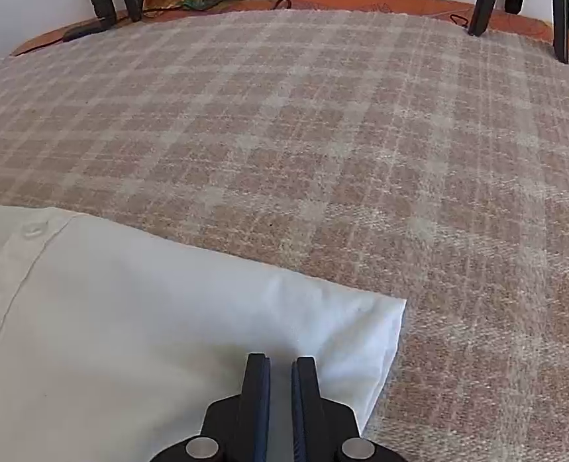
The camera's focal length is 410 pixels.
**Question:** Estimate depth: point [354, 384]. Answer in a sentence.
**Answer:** Point [354, 384] sits about 11.0 cm away.

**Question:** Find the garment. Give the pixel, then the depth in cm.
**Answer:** [93, 345], 12.5 cm

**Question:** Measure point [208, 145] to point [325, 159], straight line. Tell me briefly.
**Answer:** Roughly 6.1 cm.

